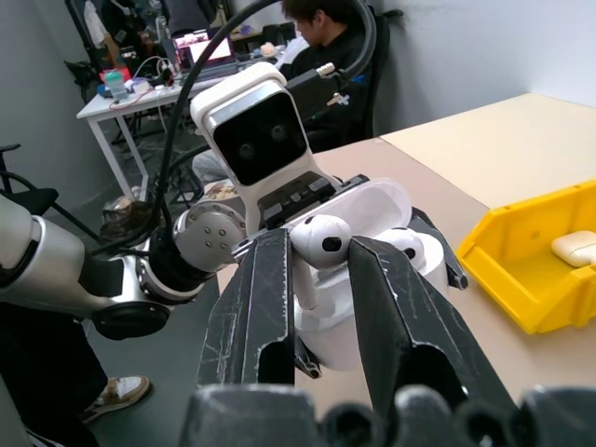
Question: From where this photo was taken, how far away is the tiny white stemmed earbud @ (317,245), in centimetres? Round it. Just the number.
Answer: 10

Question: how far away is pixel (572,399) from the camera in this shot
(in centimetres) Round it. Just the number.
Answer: 5

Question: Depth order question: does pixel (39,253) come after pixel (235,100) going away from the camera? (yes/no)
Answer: Yes

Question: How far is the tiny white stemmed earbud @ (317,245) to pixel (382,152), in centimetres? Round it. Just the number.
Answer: 65

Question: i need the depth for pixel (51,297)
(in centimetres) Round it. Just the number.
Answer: 28

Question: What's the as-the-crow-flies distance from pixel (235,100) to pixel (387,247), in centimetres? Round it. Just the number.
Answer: 11

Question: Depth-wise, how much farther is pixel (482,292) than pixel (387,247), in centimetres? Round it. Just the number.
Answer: 29

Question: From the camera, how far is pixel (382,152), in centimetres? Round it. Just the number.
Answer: 71

